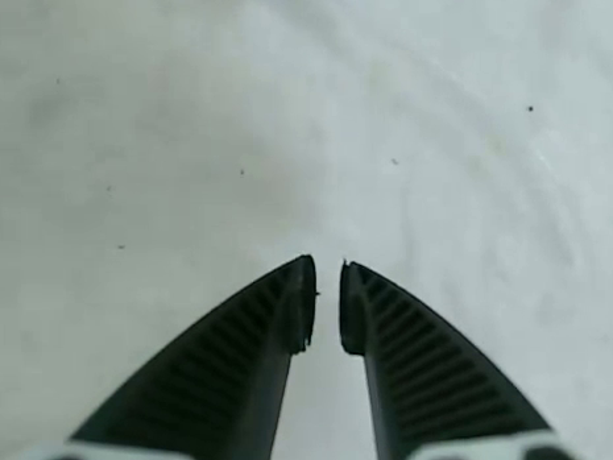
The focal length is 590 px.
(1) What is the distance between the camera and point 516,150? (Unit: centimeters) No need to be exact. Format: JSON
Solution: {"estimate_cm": 13}
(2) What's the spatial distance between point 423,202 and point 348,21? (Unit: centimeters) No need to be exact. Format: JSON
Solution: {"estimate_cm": 5}
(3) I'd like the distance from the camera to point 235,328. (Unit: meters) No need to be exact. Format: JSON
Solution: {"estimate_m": 0.11}
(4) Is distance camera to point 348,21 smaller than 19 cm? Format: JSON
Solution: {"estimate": true}
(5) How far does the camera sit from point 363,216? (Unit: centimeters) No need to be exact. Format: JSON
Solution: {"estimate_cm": 14}
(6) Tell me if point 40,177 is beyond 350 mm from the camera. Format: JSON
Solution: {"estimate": false}
